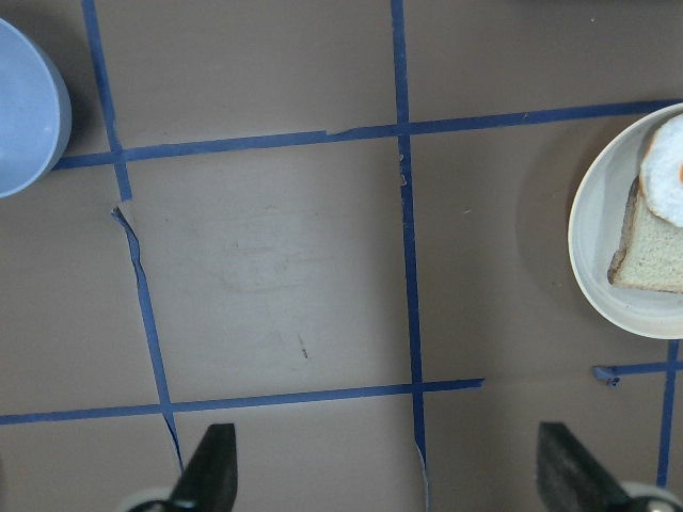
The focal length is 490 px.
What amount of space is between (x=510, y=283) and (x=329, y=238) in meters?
0.167

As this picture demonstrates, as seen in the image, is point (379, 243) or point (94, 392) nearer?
point (379, 243)

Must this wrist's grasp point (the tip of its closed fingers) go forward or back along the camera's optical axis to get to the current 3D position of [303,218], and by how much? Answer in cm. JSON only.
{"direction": "forward", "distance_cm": 26.8}

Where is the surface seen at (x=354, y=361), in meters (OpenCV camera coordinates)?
(0.010, 0.096, 0.462)

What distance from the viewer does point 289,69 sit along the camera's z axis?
39.8cm

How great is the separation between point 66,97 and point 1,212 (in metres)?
0.128

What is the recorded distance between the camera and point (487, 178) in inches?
16.55

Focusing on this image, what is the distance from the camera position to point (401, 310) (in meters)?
0.450

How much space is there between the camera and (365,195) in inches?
16.68

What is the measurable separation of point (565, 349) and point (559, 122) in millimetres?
206

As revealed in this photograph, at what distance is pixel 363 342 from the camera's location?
45.7 centimetres

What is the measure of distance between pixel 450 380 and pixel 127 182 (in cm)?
34.0

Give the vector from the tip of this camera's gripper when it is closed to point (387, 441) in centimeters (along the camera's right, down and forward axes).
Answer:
(3.0, 12.1, 32.3)

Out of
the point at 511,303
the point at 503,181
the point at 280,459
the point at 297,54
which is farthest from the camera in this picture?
the point at 280,459

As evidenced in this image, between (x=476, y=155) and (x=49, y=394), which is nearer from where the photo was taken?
(x=476, y=155)

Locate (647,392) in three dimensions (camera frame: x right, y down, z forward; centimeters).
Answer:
(28.9, 12.8, 47.1)

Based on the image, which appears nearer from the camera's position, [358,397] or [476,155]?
[476,155]

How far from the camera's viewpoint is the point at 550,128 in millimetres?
410

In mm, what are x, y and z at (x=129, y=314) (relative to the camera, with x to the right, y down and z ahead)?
(-195, 51, 450)

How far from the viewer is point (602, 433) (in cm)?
48.2

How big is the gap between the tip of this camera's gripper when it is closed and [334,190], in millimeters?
287

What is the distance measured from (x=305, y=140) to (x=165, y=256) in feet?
0.525

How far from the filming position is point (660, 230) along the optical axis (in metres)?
0.411

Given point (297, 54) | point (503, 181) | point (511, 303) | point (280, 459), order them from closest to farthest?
point (297, 54) < point (503, 181) < point (511, 303) < point (280, 459)

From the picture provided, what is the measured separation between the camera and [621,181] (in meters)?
0.413

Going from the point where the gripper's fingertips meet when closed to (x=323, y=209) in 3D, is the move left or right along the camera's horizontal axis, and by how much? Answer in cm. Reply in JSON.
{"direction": "left", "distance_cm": 3.0}

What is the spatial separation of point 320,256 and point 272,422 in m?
0.173
